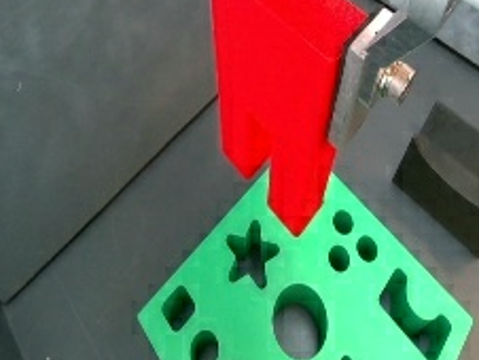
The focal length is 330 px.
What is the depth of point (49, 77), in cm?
37.0
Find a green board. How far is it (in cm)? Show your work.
Position in the image: (208, 316)
Endpoints: (160, 288), (444, 288)
Size in the image = 444 - 160 = 284 px
True size ~ 28.2 cm
Distance = focal length * true size / size in the image = 330 * 28.2 / 284 = 32.8 cm
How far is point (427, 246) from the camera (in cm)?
39.8
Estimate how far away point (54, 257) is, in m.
0.390
